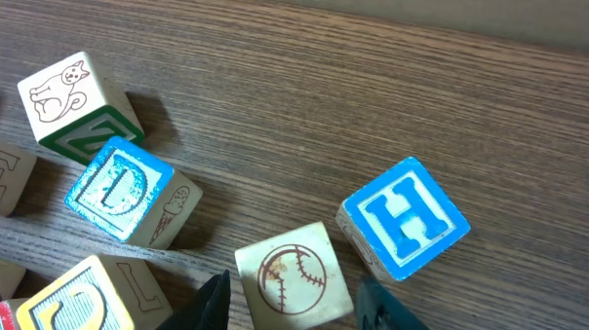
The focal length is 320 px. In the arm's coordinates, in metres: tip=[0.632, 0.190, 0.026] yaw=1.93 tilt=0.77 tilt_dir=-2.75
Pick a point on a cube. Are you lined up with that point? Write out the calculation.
Cube: at (297, 296)
Spot straight below the gripper: (292, 290)
Error right in the picture ~ 0.002 m
Error up in the picture ~ -0.002 m
Picture right, in the arm's axes = (cos(yaw), sin(yaw)) = (cos(1.93), sin(1.93)) = (-0.352, 0.936)
Picture up, in the arm's axes = (-sin(yaw), cos(yaw)) = (-0.936, -0.352)
Move = error right * picture right + error up * picture up = 0.002 * (-0.352, 0.936) + (-0.002) * (-0.936, -0.352) = (0.001, 0.003) m
Goal = tip + move = (0.632, 0.190) + (0.001, 0.003) = (0.633, 0.193) m
Length of the move = sqrt(0.001**2 + 0.003**2) = 0.003 m
Lined up (within 0.02 m)? 0.003 < 0.02, so yes
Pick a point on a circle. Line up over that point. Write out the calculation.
Circle: at (293, 272)
Spot straight below the gripper: (292, 290)
Error right in the picture ~ 0.000 m
Error up in the picture ~ 0.005 m
Picture right, in the arm's axes = (cos(yaw), sin(yaw)) = (cos(1.93), sin(1.93)) = (-0.352, 0.936)
Picture up, in the arm's axes = (-sin(yaw), cos(yaw)) = (-0.936, -0.352)
Move = error right * picture right + error up * picture up = 0.000 * (-0.352, 0.936) + 0.005 * (-0.936, -0.352) = (-0.005, -0.002) m
Goal = tip + move = (0.632, 0.190) + (-0.005, -0.002) = (0.627, 0.188) m
Length of the move = sqrt((-0.005)**2 + (-0.002)**2) = 0.005 m
Lined up to begin with (within 0.02 m)? 0.005 < 0.02, so yes
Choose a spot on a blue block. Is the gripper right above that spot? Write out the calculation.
Blue block: at (410, 222)
Spot straight below the gripper: (292, 290)
Error right in the picture ~ 0.037 m
Error up in the picture ~ 0.020 m
Picture right, in the arm's axes = (cos(yaw), sin(yaw)) = (cos(1.93), sin(1.93)) = (-0.352, 0.936)
Picture up, in the arm's axes = (-sin(yaw), cos(yaw)) = (-0.936, -0.352)
Move = error right * picture right + error up * picture up = 0.037 * (-0.352, 0.936) + 0.020 * (-0.936, -0.352) = (-0.032, 0.028) m
Goal = tip + move = (0.632, 0.190) + (-0.032, 0.028) = (0.600, 0.218) m
Length of the move = sqrt((-0.032)**2 + 0.028**2) = 0.043 m
Lined up (within 0.02 m)? 0.043 >= 0.02, so no
